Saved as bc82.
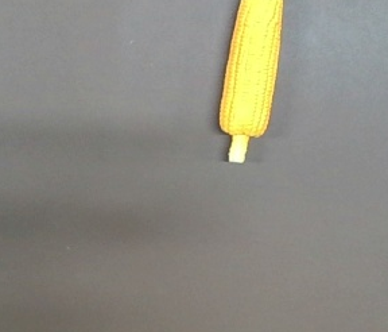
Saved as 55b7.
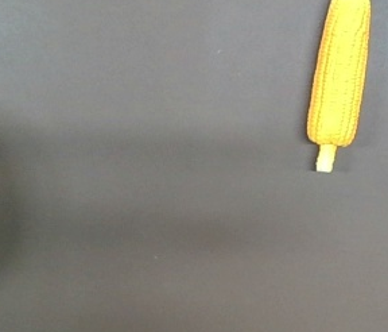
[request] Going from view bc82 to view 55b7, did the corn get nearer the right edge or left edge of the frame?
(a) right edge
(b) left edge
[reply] a
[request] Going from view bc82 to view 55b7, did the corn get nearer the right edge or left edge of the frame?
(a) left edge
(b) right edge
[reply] b
